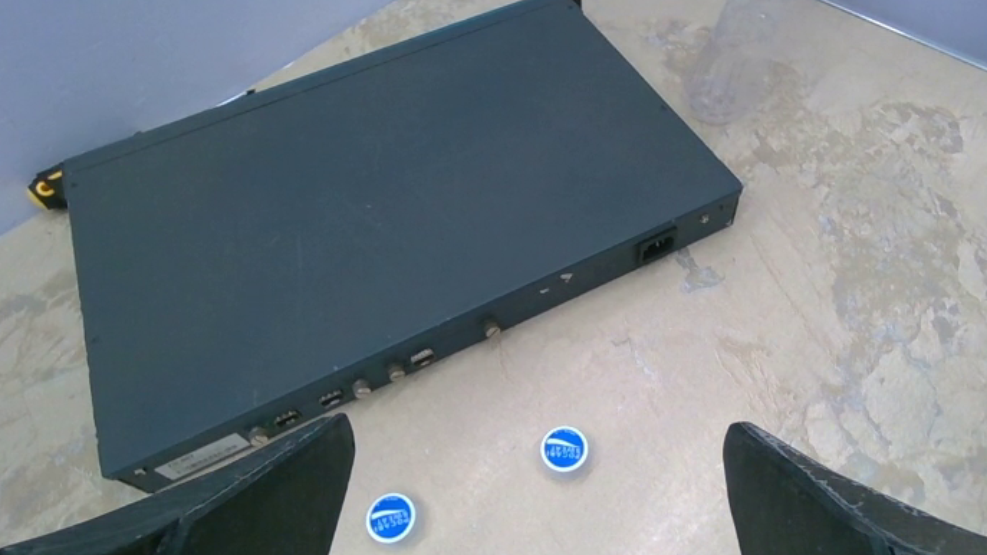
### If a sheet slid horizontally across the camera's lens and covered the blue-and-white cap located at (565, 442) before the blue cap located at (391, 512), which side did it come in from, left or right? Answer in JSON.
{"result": "right"}

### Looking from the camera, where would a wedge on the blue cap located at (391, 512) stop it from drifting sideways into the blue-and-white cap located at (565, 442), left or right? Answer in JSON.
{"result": "right"}

